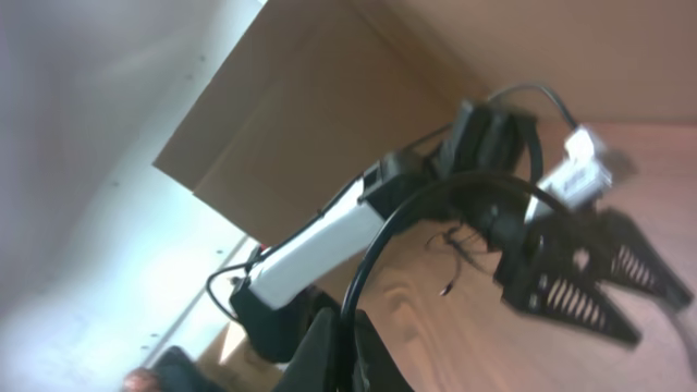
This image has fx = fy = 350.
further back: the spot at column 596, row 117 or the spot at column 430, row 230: The spot at column 430, row 230.
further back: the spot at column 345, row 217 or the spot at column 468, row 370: The spot at column 468, row 370.
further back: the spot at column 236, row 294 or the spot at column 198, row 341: The spot at column 198, row 341.
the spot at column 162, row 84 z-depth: 223.6 centimetres.
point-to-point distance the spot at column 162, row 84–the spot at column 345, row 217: 232.8 centimetres.
